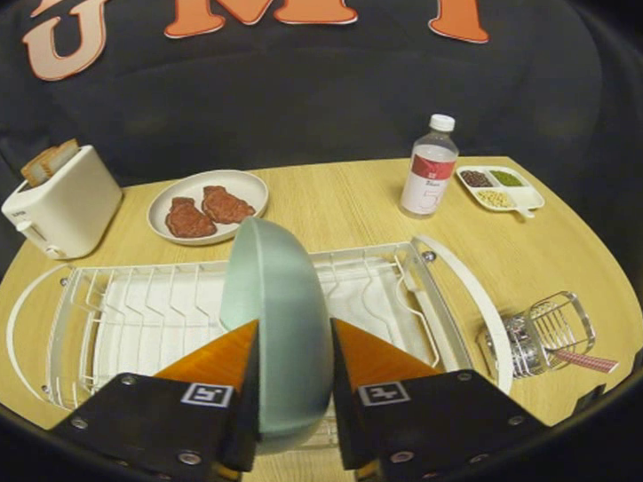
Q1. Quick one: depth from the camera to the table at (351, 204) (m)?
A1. About 0.450 metres.

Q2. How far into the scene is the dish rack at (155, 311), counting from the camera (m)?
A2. The dish rack at (155, 311) sits about 0.294 metres away.

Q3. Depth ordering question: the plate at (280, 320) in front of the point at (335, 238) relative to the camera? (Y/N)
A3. Y

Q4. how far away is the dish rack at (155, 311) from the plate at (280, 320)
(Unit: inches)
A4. I'd say 10.6 inches.

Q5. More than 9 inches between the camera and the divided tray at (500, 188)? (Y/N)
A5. Y

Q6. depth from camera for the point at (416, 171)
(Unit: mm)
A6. Looks like 358 millimetres.

